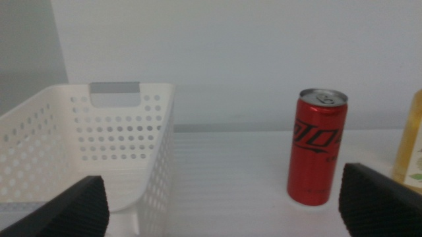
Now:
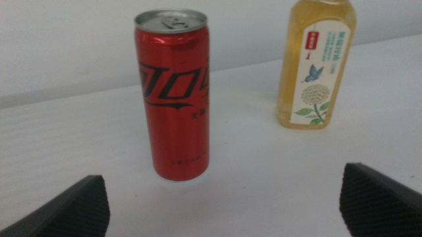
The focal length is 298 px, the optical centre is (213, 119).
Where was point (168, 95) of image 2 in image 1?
[313, 143]
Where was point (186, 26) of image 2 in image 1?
[333, 102]
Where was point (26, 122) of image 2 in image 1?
[200, 144]
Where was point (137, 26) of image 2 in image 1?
[300, 97]
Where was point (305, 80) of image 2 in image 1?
[420, 150]
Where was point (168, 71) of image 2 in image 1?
[316, 128]
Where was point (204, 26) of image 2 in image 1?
[345, 103]
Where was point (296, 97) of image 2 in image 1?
[411, 162]
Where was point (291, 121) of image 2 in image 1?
[404, 182]
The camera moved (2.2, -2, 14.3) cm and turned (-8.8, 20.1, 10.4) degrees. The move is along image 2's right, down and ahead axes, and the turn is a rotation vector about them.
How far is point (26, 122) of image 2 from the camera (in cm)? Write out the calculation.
Match in image 1: (200, 144)
Lens distortion: small
With the camera's turn undone = (200, 144) rotated by (8.8, -20.1, -10.4) degrees = (90, 110)
Shift in x = 90 - 26 = 64 px
Pixels from centre = 90 - 213 = -123 px
Depth = (focal length × move right - pixels from centre × move ahead) / shift = (298 × 2.2 - (-123) × 14.3) / 64 = (655.6 - (-1758.9)) / 64 = 2414.5 / 64 = 37.7 cm
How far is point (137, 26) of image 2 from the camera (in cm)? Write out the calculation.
Match in image 1: (300, 97)
Lens distortion: small
With the camera's turn undone = (300, 97) rotated by (8.8, -20.1, -10.4) degrees = (185, 46)
Shift in x = 185 - 137 = 48 px
Pixels from centre = 185 - 213 = -28 px
Depth = (focal length × move right - pixels from centre × move ahead) / shift = (298 × 2.2 - (-28) × 14.3) / 48 = (655.6 - (-400.4)) / 48 = 1056 / 48 = 22.0 cm
